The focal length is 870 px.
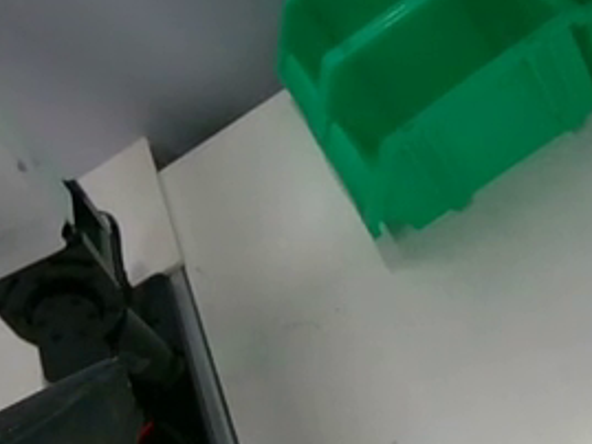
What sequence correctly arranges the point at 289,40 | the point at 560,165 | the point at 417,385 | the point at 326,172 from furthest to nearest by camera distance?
the point at 289,40 → the point at 326,172 → the point at 560,165 → the point at 417,385

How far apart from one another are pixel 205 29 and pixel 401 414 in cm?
42.6

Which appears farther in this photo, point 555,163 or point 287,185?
point 287,185

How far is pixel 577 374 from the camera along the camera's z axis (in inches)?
16.96

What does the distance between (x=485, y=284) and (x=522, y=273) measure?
23 mm

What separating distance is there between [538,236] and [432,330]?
3.38 inches

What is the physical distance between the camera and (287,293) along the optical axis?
1.933 ft

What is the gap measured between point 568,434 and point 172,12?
0.504 meters

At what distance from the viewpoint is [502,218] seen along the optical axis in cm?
53.1

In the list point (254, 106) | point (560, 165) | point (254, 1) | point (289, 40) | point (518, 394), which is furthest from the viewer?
point (254, 106)

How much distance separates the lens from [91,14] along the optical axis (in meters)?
0.742

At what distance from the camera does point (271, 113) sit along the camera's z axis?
0.753 meters

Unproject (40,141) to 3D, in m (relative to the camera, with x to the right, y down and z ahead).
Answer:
(-0.219, -0.069, 0.793)

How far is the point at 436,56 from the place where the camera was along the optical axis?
608 millimetres

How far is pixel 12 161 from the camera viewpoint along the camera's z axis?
456 mm

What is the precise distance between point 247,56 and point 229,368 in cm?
33.1

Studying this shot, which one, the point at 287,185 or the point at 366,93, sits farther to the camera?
the point at 287,185

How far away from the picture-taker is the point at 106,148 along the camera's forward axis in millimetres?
813

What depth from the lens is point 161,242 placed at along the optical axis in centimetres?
69.9

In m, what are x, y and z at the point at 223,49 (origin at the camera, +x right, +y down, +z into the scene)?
(-0.062, -0.151, 0.786)

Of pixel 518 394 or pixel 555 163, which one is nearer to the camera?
pixel 518 394

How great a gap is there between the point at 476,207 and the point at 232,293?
7.29 inches

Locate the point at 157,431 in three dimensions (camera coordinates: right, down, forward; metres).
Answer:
(-0.084, 0.130, 0.541)
